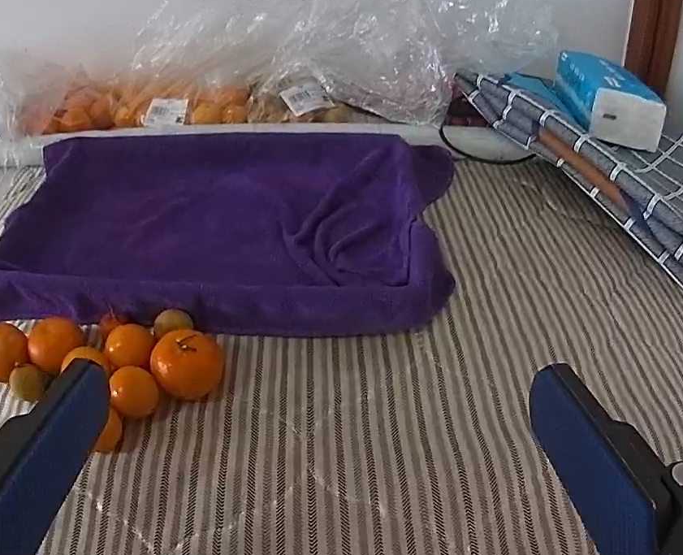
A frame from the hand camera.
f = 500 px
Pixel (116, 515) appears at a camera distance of 23.0 cm.
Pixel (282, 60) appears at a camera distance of 51.7 cm.
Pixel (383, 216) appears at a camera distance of 40.7 cm.
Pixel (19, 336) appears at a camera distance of 28.5 cm.
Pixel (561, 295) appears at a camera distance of 35.2 cm.
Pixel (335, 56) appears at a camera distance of 49.9 cm.
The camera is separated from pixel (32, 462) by 7.6 cm.
